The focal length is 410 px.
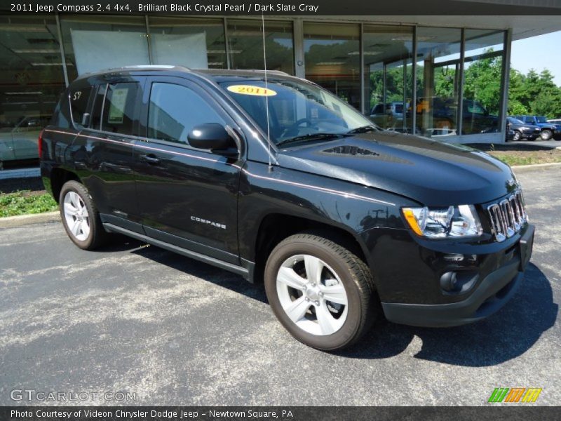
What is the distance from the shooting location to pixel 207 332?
9.75ft

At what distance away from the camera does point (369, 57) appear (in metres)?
12.5

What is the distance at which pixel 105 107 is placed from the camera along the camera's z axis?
4.05 meters

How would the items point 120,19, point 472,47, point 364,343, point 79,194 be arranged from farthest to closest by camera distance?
1. point 472,47
2. point 120,19
3. point 79,194
4. point 364,343

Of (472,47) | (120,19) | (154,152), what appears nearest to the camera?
(154,152)

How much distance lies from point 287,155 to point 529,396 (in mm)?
1969

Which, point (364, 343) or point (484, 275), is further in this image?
point (364, 343)

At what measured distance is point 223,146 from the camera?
9.41 ft

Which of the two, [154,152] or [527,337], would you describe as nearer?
[527,337]

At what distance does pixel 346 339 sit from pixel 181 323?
1.29 m

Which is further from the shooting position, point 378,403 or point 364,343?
point 364,343

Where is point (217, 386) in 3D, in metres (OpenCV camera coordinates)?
(-0.37, 1.02, 2.38)

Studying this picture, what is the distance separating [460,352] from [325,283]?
986mm

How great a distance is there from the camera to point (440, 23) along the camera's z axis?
12.6 m

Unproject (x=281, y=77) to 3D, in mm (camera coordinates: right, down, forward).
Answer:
(10, -1256, 3883)

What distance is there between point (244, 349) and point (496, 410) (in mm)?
1501

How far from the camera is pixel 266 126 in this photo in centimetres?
295

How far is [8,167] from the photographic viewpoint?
9.80 metres

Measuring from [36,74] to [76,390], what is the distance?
10243 mm

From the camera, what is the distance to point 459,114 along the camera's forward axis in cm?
1414

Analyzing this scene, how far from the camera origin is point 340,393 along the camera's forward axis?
231 cm

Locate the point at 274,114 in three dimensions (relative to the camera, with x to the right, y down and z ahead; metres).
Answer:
(-0.05, -0.74, 3.17)

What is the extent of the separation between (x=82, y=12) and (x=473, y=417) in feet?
34.8
